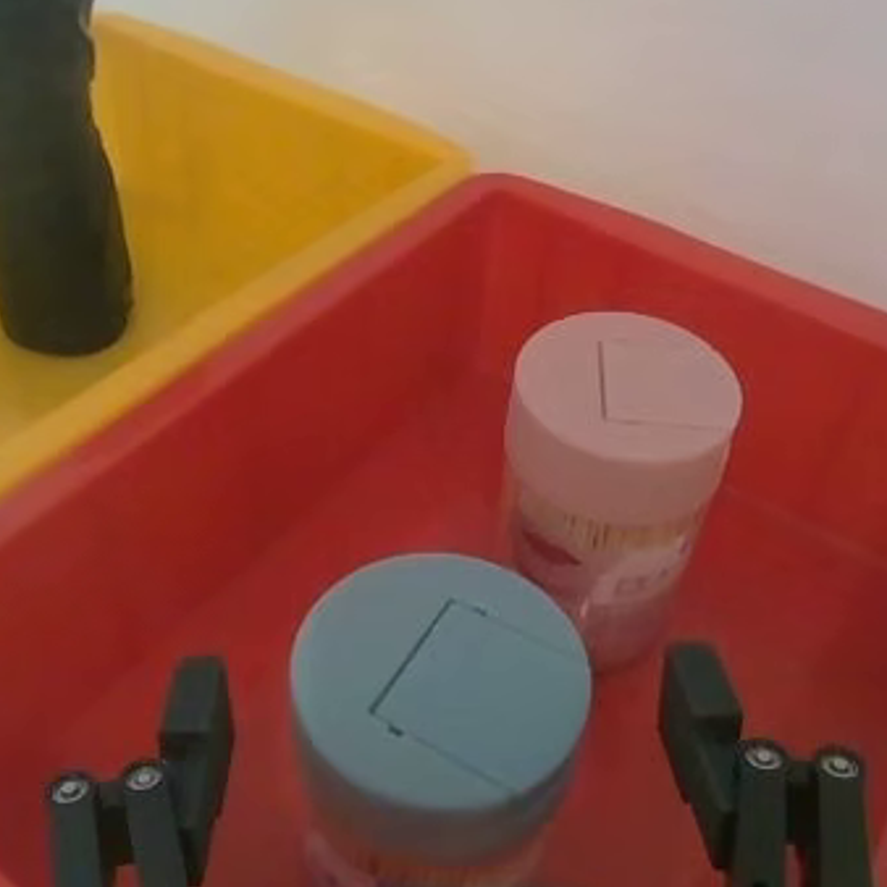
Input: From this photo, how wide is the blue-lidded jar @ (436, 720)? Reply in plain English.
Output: Probably around 0.046 m.
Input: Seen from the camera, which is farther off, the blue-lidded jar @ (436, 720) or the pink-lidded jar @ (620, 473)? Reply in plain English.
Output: It would be the pink-lidded jar.
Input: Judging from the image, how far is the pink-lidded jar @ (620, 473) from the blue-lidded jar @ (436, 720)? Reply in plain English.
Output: Estimated: 0.073 m.
